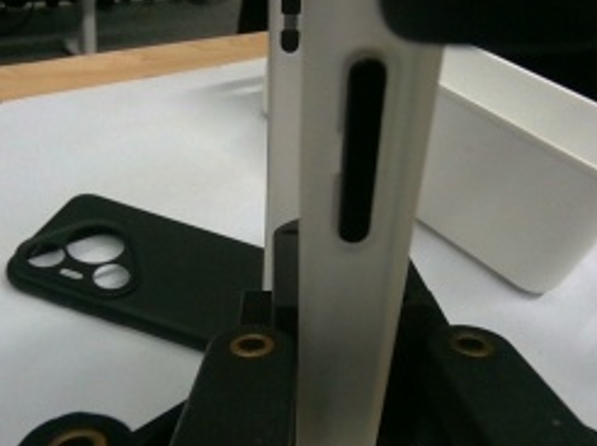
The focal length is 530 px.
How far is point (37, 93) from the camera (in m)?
0.438
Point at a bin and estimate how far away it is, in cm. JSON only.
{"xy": [532, 183], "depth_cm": 29.5}
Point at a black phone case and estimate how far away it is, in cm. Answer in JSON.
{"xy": [132, 267], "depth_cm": 26.8}
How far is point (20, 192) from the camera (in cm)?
30.8
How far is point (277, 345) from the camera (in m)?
0.075
